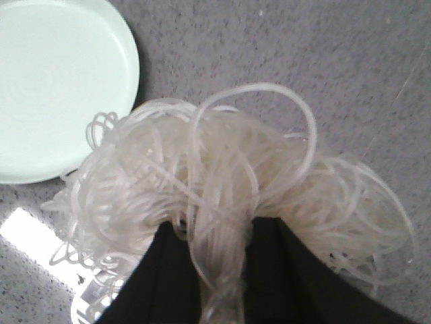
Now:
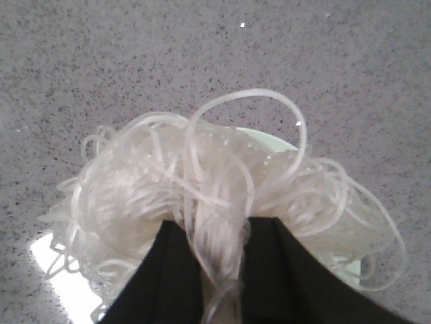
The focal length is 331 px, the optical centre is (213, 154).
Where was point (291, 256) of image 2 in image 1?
on the gripper
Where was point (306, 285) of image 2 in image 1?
on the gripper
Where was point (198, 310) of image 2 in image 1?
on the gripper
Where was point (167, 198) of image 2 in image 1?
moved
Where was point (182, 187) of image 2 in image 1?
moved
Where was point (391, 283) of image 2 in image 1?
[179, 81]
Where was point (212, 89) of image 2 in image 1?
out of view
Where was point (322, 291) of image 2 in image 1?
on the gripper
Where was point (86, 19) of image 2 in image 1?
out of view
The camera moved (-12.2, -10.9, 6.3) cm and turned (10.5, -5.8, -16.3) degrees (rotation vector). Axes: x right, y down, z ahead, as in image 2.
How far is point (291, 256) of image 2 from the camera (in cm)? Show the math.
In image 1: it moves with the camera, so can't triangulate
Depth ~ 8.5 cm
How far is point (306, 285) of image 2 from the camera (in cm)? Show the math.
In image 1: it moves with the camera, so can't triangulate
Depth ~ 7.3 cm
